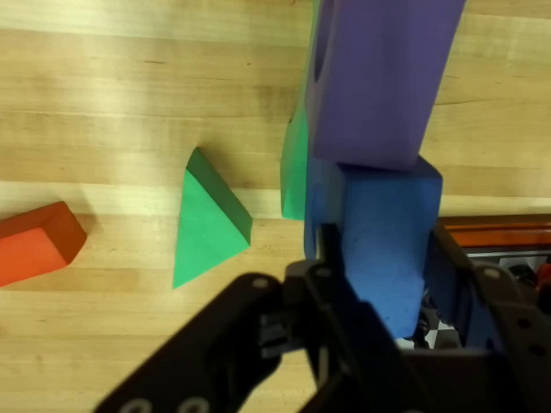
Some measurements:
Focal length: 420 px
What's the camera's distance to the spot at [450, 106] (inches)?
The spot at [450, 106] sits about 11.4 inches away.

Quick check: how far is the spot at [86, 316] from the spot at [550, 19] (inches)?
Roughly 16.9 inches in a straight line.

Compute the norm of the vector from the spot at [450, 106] to the spot at [398, 54]. In inches, please.
About 7.5 inches apart.

Report the depth value at the spot at [166, 393]. In inches, please.
3.2 inches.

Taking the spot at [542, 82] as the reference, how far behind it is the spot at [86, 316] in depth (inches)?
Just about 4.3 inches.

What's the camera depth reading for the spot at [361, 284] (inches)?
It's roughly 6.2 inches from the lens.

Judge whether the spot at [550, 19] lies more than 6 inches away from the camera.
Yes.

